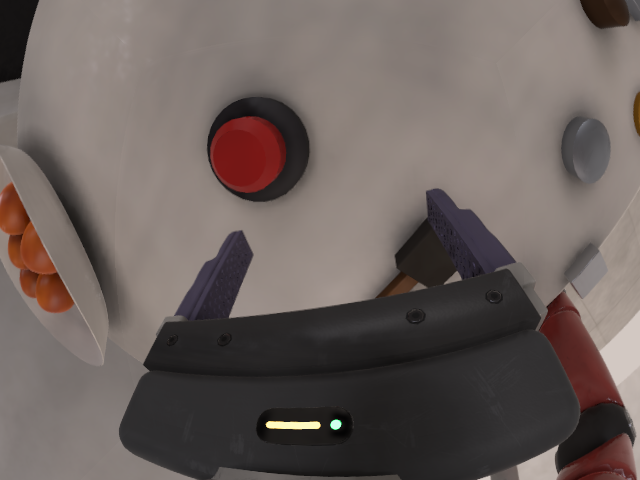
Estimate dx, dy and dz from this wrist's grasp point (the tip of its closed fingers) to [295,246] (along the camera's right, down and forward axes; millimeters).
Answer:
(-29, 15, 72)

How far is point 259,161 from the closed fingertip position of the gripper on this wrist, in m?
0.061

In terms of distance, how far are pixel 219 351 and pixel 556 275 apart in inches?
12.15

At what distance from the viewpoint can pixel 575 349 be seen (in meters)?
0.212

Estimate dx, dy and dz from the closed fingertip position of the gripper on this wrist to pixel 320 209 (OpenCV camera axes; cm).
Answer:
(-0.8, -1.5, 5.2)

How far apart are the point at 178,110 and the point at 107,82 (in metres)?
0.108

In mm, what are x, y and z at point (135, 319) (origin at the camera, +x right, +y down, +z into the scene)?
(-305, 132, 344)

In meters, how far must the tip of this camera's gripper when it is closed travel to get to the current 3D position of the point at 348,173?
0.054

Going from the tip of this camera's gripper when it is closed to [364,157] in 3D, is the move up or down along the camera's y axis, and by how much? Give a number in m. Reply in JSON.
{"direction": "up", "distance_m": 0.050}

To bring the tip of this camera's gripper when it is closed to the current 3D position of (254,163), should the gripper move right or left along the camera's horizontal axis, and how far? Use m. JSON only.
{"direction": "left", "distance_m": 0.049}

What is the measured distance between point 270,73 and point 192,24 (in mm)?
86

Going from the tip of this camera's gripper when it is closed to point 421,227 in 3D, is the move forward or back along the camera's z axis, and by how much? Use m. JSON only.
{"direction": "forward", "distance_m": 0.039}

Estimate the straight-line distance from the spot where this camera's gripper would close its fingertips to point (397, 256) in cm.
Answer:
7.9

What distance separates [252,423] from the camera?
0.042 meters

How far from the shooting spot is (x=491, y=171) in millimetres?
165

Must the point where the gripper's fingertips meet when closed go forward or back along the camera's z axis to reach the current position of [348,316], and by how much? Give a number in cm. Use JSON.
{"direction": "back", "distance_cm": 9.0}

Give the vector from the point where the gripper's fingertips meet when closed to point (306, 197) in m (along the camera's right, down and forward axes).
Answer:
(-0.019, -0.024, 0.048)

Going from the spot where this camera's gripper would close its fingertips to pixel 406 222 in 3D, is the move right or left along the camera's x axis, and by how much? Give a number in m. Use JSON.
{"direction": "right", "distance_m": 0.060}

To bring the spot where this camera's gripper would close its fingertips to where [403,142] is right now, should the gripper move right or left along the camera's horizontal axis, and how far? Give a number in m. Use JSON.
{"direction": "right", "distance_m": 0.051}

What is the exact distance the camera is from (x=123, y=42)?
0.475ft
